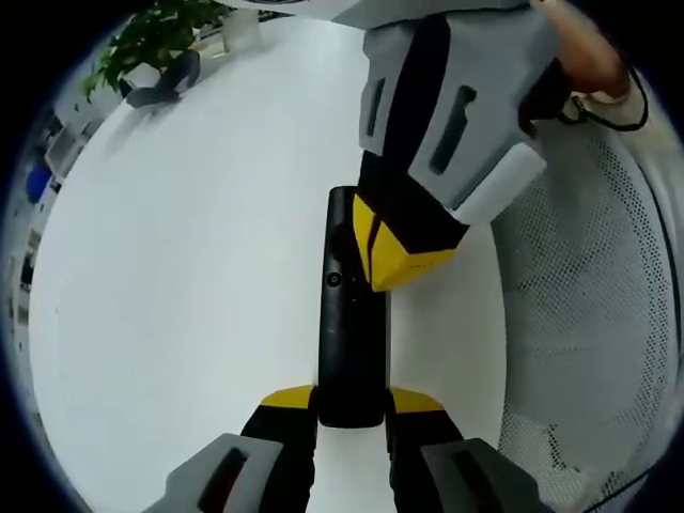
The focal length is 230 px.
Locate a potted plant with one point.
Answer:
(160,37)

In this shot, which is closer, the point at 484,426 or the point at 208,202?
the point at 484,426

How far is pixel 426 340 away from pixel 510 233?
12.2 centimetres

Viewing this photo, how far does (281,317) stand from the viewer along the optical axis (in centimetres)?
13.6

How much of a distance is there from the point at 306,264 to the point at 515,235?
6.86 inches

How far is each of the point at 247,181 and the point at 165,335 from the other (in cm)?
14.2

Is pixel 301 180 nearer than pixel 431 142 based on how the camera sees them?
No

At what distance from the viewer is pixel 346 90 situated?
21.1cm

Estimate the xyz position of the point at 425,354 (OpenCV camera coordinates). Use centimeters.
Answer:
(4.7, 5.3, 13.5)

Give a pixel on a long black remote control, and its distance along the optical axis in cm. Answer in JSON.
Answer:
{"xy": [351, 353], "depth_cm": 11.3}

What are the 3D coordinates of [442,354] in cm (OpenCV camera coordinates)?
(6.0, 5.4, 13.5)

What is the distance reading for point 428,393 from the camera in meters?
0.13

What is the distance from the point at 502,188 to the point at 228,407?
0.18 m

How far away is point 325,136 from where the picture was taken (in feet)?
0.60

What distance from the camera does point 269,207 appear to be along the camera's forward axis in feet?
0.52

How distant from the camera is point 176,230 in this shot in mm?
148

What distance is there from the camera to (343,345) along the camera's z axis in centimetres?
11.4

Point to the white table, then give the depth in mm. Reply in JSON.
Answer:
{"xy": [192, 278], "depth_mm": 139}

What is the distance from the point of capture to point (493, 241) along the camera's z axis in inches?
6.41

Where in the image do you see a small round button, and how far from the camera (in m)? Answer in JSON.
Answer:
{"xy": [335, 280], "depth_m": 0.122}

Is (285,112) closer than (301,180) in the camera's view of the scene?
No
